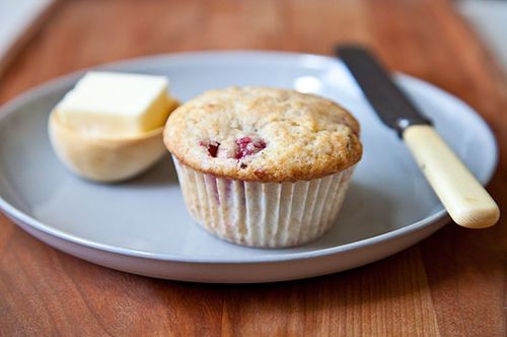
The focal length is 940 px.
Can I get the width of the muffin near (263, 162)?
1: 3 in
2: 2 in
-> 1: 3 in
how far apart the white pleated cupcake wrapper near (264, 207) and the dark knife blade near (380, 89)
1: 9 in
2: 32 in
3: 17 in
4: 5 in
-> 4: 5 in
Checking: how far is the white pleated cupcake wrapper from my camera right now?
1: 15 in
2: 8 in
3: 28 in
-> 1: 15 in
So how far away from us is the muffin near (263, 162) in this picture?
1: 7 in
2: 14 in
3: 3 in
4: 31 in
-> 2: 14 in
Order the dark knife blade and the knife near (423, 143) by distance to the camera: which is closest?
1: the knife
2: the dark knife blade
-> 1: the knife
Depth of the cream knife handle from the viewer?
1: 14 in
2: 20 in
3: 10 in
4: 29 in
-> 1: 14 in
